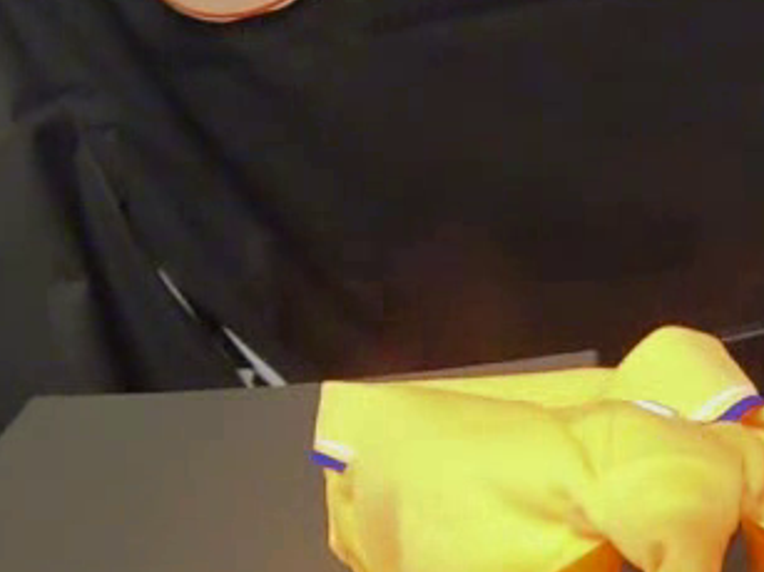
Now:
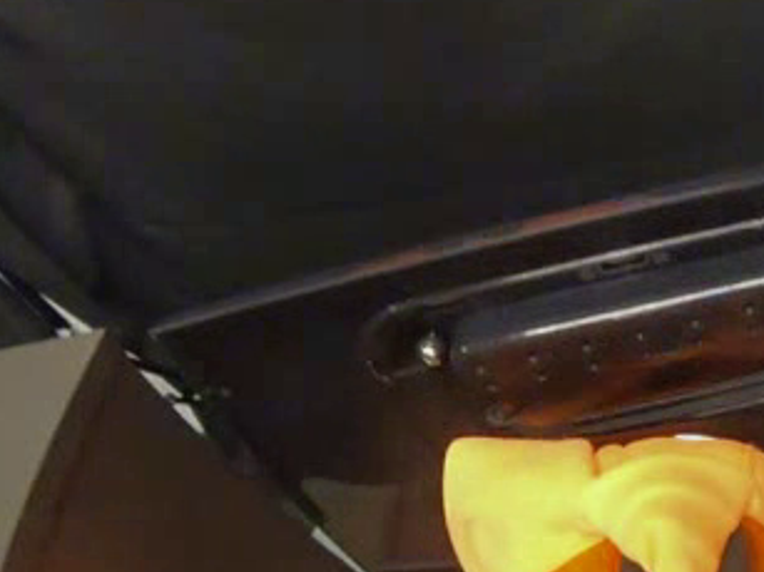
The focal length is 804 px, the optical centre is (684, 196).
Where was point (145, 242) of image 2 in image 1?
[341, 292]
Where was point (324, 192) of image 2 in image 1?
[564, 261]
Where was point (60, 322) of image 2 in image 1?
[243, 360]
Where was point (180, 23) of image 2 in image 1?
[450, 88]
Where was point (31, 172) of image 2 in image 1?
[232, 213]
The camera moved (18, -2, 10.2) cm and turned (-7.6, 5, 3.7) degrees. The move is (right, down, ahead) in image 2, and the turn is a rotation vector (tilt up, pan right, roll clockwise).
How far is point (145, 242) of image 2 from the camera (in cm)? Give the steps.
In image 1: (341, 292)
Lens distortion: too large to triangulate
Depth by eye ~ 89.4 cm
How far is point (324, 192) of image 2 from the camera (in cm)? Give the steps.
In image 1: (564, 261)
Lens distortion: too large to triangulate
Depth by eye ~ 84.3 cm
